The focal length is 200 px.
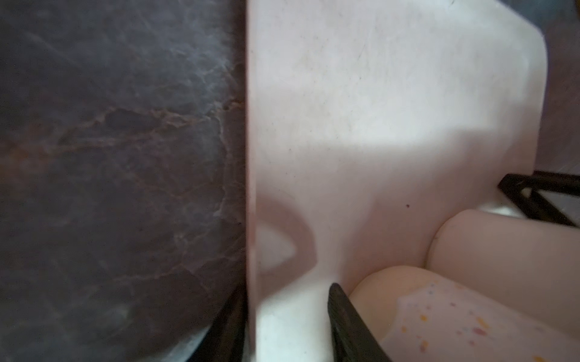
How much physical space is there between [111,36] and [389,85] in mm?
123

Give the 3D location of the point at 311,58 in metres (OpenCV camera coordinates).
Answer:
(0.011, -0.051, 0.091)

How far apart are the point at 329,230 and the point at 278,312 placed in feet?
0.156

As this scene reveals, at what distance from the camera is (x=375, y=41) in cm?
10.5

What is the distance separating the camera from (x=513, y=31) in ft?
0.520

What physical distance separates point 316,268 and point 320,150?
5.9 cm

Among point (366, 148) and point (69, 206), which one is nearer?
point (69, 206)

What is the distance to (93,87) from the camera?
2.69 inches

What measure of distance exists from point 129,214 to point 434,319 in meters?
0.130

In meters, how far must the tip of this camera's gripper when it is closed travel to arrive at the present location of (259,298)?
0.014

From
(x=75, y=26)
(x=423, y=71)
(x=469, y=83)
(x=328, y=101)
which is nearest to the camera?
(x=75, y=26)

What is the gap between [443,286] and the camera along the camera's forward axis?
101mm

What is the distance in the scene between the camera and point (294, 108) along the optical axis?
9.2cm

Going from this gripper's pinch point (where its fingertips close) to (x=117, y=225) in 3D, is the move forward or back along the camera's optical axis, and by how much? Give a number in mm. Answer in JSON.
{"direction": "back", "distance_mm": 19}

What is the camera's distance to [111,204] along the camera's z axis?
0.242 feet

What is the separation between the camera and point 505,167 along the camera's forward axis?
0.184 m

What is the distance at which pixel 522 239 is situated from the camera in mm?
113

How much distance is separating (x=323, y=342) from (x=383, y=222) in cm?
7.5

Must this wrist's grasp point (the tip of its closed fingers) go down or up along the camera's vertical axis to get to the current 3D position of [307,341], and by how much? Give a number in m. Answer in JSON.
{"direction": "down", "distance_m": 0.034}

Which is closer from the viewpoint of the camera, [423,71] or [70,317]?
[70,317]

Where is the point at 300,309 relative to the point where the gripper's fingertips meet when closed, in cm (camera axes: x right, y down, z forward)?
(0.8, 1.5, 1.6)

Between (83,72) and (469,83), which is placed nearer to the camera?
(83,72)

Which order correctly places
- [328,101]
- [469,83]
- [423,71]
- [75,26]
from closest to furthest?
[75,26] < [328,101] < [423,71] < [469,83]

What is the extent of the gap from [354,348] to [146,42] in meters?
0.118

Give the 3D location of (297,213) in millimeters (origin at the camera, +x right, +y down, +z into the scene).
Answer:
(5, 16, 102)

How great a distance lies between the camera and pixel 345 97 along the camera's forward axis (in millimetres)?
101

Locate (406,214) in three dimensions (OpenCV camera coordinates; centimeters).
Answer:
(7.8, 2.1, 13.4)
